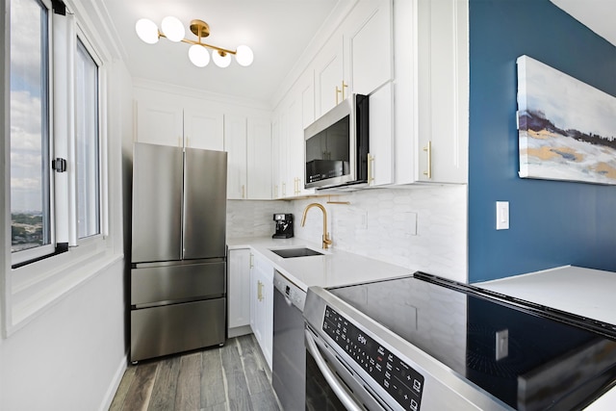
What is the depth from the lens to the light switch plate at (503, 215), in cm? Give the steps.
Edge pixels: (502, 201), (502, 229)
Real size across the line of sight ≈ 13.8 cm
Size in the image = 229 − 201 = 28 px
Focal length ≈ 260 px
Distance = focal length × real size ÷ size in the image = 260 × 13.8 ÷ 28 = 128.1 cm
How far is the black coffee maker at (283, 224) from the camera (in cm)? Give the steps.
Edge pixels: (283, 213), (283, 238)
Real size across the line of sight ≈ 29.9 cm
Size in the image = 238 − 213 = 25 px
Distance = focal length × real size ÷ size in the image = 260 × 29.9 ÷ 25 = 311.0 cm
